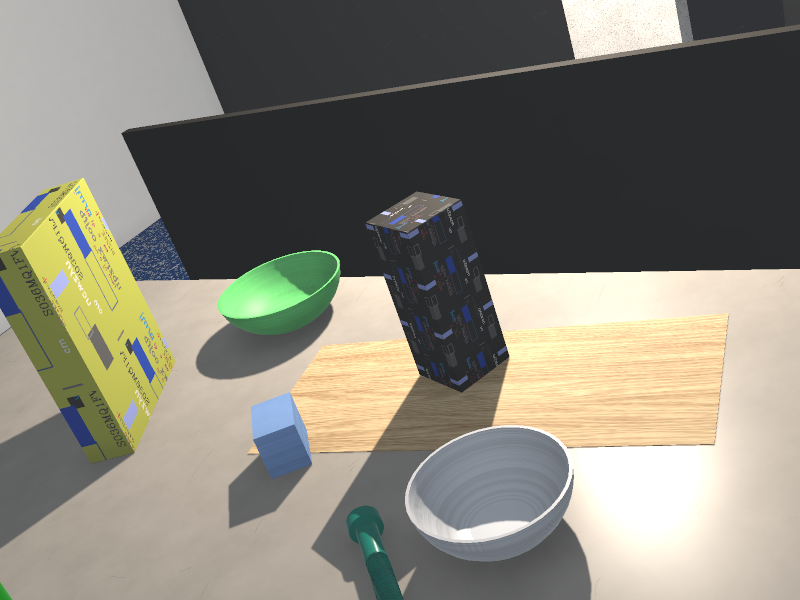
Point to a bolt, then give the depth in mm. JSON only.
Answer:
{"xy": [373, 551], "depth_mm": 769}

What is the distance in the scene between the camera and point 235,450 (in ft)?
3.329

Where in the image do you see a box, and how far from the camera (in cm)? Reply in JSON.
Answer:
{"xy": [439, 289], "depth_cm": 92.6}

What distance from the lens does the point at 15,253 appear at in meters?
0.959

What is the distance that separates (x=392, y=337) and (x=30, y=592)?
0.474m

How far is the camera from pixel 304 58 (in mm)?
3956

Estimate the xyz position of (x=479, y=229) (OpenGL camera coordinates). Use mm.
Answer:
(125, 111, -1472)

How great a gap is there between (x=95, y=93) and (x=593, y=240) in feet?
9.551

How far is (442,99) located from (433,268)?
528 mm

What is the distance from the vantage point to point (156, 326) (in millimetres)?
1221

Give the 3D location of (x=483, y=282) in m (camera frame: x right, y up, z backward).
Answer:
(0.085, 0.018, -0.960)

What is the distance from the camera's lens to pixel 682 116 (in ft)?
3.974

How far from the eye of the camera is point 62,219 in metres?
1.054

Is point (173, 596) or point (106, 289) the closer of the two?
point (173, 596)

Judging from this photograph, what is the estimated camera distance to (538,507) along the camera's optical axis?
30.84 inches

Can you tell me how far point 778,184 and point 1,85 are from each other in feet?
9.887

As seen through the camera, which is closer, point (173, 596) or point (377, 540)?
point (377, 540)

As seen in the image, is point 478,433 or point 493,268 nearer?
point 478,433

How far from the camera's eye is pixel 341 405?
1.025 meters
